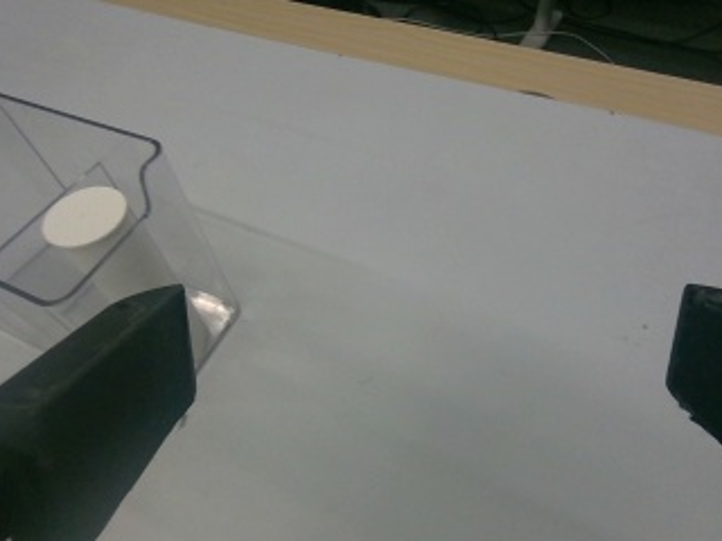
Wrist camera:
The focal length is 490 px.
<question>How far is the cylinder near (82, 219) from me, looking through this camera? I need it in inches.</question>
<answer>~6.8 in</answer>
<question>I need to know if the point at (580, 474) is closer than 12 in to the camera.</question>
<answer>yes</answer>
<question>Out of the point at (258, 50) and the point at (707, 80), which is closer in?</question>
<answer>the point at (258, 50)</answer>
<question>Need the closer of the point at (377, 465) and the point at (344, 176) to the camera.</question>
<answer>the point at (377, 465)</answer>
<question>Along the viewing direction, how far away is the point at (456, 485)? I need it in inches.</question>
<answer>~7.5 in</answer>
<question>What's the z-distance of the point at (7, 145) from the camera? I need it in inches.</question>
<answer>~8.3 in</answer>
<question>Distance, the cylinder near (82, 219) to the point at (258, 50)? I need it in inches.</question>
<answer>~10.6 in</answer>
